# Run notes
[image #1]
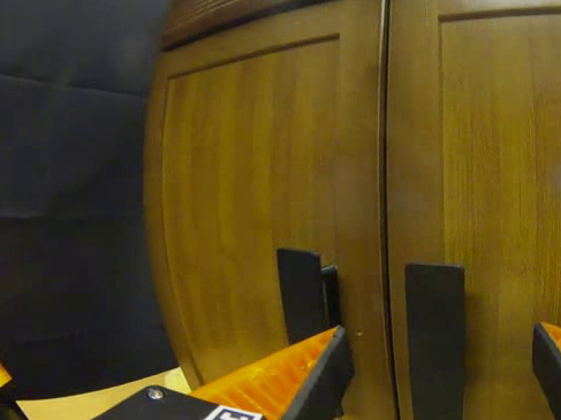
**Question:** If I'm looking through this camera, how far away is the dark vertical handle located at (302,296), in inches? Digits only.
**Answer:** 9.1

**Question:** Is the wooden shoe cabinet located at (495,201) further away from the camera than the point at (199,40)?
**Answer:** no

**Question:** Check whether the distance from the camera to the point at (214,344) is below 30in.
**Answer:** yes

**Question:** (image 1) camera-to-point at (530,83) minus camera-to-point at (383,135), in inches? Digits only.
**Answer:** -2.5

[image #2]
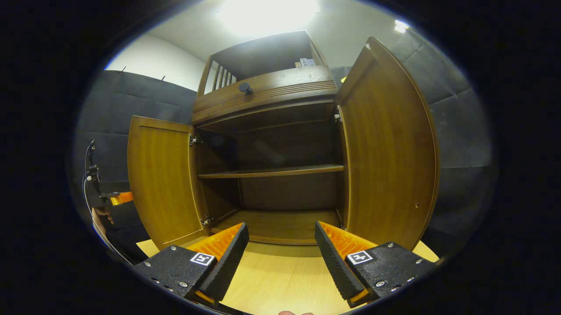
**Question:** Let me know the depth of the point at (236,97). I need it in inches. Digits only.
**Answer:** 15.8

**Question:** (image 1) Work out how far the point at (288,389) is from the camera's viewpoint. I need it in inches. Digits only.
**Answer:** 4.4

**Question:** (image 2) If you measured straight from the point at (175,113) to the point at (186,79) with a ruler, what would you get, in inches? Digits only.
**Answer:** 24.6

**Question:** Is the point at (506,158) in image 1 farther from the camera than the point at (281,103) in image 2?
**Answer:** no

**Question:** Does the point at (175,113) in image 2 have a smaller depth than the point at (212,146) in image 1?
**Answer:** no

